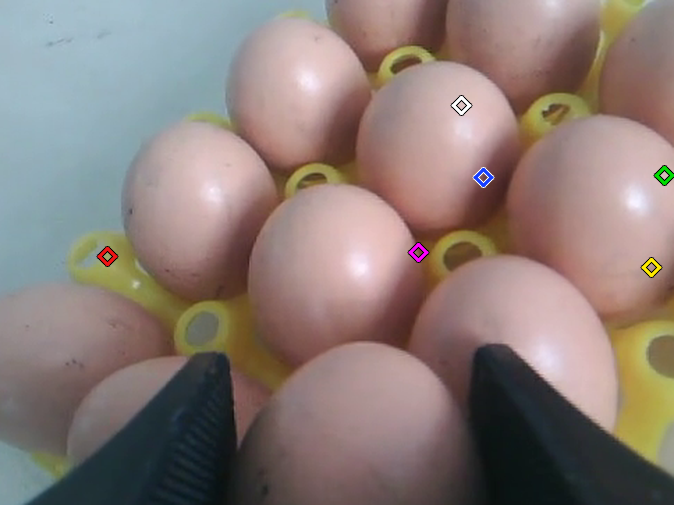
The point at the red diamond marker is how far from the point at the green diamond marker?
Roughly 14.2 cm
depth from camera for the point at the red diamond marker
Roughly 19.3 cm
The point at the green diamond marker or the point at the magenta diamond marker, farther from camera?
The point at the magenta diamond marker
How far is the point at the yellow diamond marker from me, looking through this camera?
Roughly 13.7 cm
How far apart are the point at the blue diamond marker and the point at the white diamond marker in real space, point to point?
Roughly 1.7 cm
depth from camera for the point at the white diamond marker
Roughly 15.6 cm
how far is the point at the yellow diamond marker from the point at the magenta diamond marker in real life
Roughly 5.1 cm
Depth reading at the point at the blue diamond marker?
Roughly 15.7 cm
